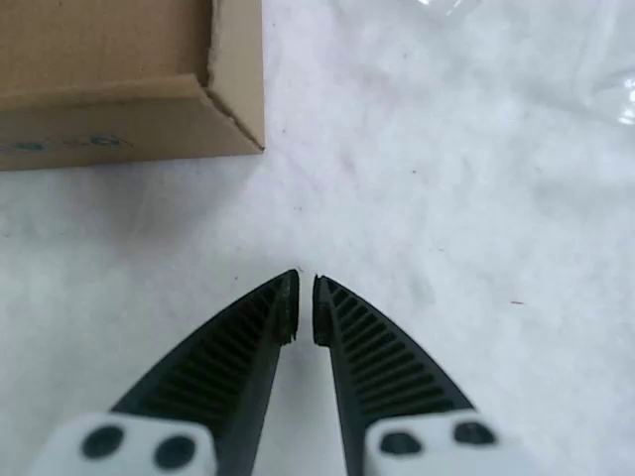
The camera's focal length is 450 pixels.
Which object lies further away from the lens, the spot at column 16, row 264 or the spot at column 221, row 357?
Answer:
the spot at column 16, row 264
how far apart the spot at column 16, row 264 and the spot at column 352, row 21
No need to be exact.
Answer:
153 mm
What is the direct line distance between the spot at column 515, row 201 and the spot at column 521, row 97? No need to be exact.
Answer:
36 mm
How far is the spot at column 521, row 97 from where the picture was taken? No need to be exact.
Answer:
153 mm
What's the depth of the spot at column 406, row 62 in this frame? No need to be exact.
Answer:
157 mm
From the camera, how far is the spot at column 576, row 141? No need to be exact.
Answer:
147 mm
